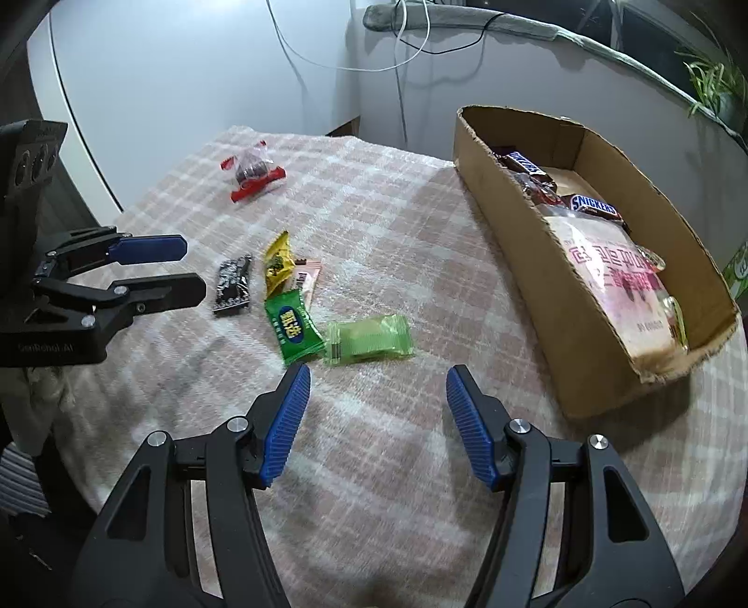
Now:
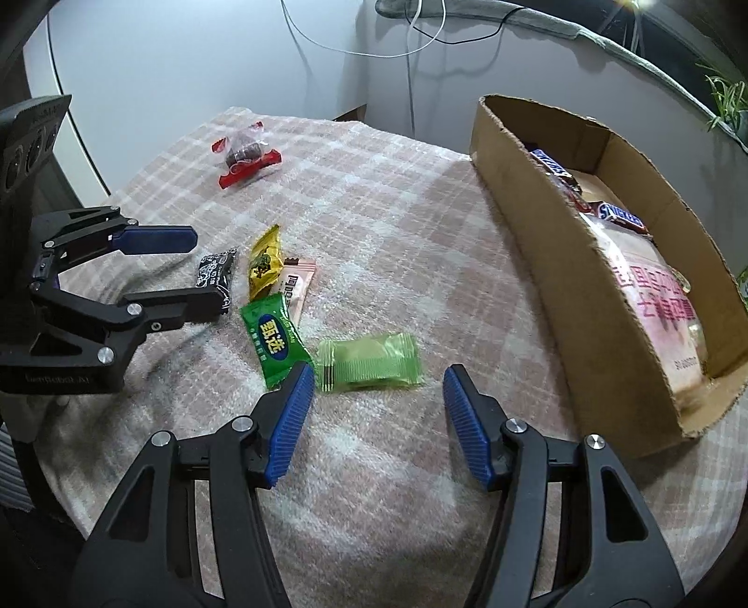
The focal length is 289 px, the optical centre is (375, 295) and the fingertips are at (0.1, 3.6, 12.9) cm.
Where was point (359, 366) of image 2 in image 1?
[360, 341]
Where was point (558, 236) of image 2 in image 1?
[524, 232]
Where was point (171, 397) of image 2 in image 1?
[199, 380]
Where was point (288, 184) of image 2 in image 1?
[293, 196]
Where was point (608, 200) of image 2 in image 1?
[582, 192]
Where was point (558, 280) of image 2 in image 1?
[528, 268]
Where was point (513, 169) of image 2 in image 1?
[486, 174]
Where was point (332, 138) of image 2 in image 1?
[329, 153]
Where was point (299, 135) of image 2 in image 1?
[300, 152]
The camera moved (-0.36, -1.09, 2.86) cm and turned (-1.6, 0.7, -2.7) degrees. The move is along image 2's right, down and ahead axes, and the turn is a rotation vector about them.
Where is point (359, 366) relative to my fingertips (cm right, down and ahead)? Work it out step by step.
Same point in image 1: (360, 341)
Lens distortion: small
Corrected for the turn = (360, 341) rotated by (1.6, -0.7, 2.7) degrees = (355, 332)
Parallax in y = 332 - 366 = -34 px
Pixels from centre = 332 - 295 = 37 px
Depth = (focal length * move down - pixels from centre * move ahead) / parallax = (289 * (-1.09) - 37 * 2.86) / (-34) = (-315.01 - 105.82) / (-34) = -420.83 / (-34) = 12.4 cm
Right of the camera = (x - centre x) * depth / focal length = (359 - 375) * 12.4 / 289 = -0.7 cm
Down from the camera = (y - centre y) * depth / focal length = (366 - 295) * 12.4 / 289 = 3.0 cm
From the fingertips = (right, down, depth) - fingertips = (-0.7, 3.0, 12.4) - (0.1, 3.6, 12.9) = (-0.8, -0.6, -0.5) cm
If I closed now, would that point be between the fingertips? yes
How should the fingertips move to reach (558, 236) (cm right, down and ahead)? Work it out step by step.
Same point in image 1: (524, 232)
Lens distortion: too large to triangulate
Estimated depth ≈ 11.0 cm
Right of the camera ≈ 8.3 cm
Down from the camera ≈ -2.7 cm
From the fingertips = (right, down, depth) - fingertips = (8.3, -2.7, 11.0) - (0.1, 3.6, 12.9) = (8.2, -6.3, -1.9) cm
If I closed now, would that point be between the fingertips? no
